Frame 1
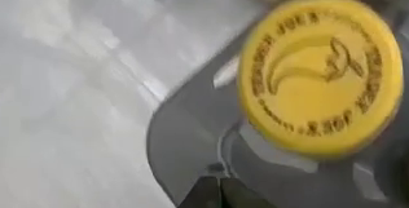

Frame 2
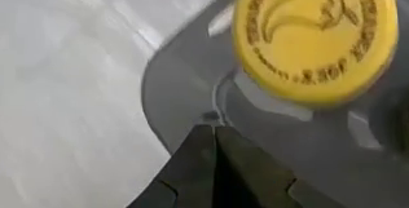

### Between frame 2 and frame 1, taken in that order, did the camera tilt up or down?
up

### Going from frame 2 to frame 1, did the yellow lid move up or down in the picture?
down

